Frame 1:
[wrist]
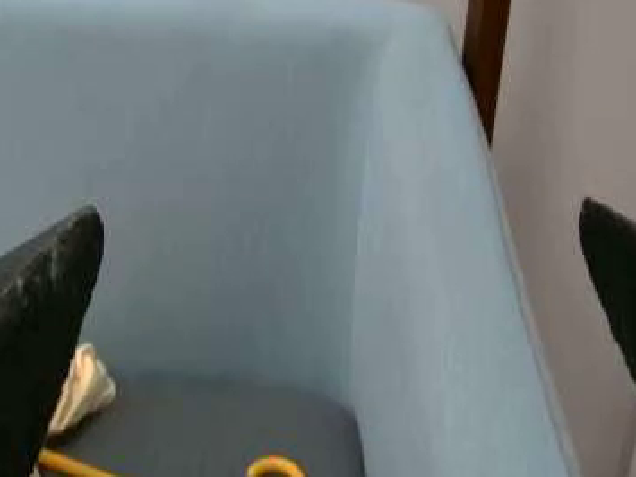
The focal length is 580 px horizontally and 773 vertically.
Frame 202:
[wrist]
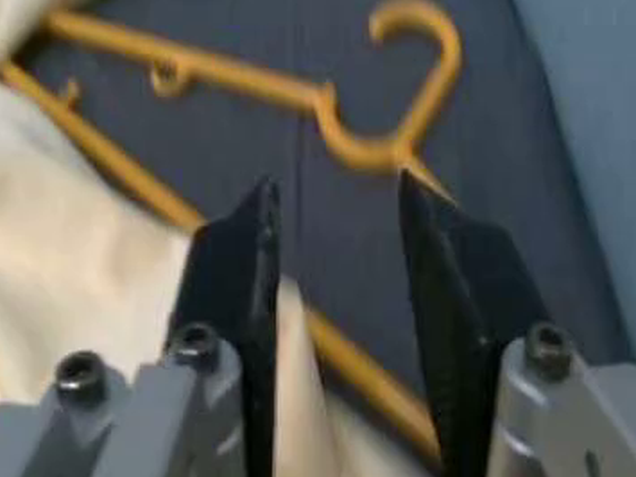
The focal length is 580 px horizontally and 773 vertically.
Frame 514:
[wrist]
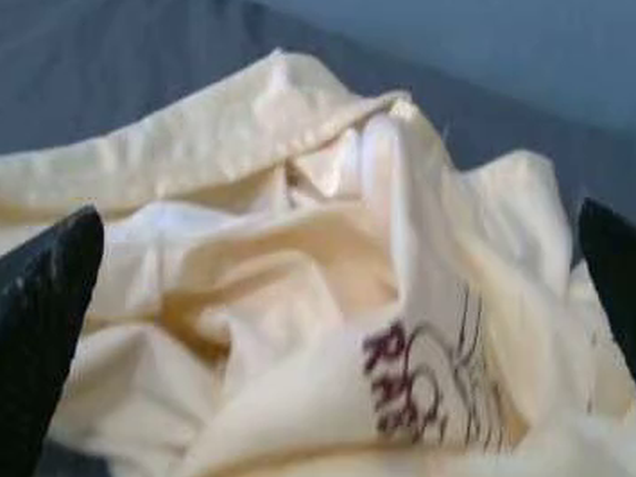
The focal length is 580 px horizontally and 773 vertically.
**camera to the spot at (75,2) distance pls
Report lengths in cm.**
Around 60.8 cm

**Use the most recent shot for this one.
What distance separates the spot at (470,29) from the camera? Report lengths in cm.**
Around 50.3 cm

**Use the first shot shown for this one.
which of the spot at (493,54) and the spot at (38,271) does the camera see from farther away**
The spot at (493,54)

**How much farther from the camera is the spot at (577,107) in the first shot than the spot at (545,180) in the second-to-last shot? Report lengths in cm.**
51.7 cm

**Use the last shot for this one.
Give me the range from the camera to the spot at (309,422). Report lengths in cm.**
Around 21.6 cm

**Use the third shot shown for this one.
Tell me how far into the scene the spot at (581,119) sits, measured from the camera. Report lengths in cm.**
Around 48.2 cm

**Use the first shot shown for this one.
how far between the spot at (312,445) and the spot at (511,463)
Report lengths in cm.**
Around 34.5 cm

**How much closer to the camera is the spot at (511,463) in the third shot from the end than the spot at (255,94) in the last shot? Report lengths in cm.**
6.2 cm

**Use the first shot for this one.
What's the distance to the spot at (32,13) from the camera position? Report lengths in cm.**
Around 66.0 cm

